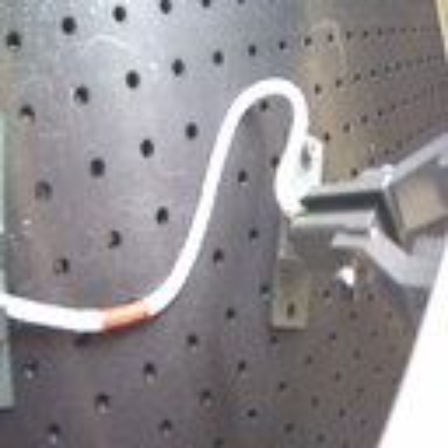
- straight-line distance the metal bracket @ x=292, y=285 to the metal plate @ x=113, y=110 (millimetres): 126
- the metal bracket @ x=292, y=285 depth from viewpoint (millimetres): 216
